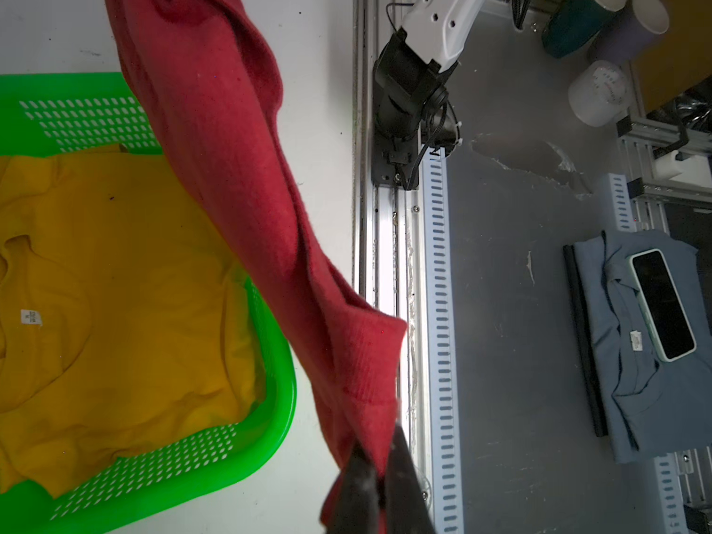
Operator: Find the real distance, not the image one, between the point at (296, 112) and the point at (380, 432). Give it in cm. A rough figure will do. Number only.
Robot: 46
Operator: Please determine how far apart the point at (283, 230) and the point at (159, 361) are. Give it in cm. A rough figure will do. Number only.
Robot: 34
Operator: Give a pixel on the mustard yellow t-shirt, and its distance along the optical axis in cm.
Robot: (108, 284), 37 cm
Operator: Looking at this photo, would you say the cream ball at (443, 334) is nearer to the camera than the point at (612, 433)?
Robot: can't see any cream ball
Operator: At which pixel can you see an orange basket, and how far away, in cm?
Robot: not in this picture
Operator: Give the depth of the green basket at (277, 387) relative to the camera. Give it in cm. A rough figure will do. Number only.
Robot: 31
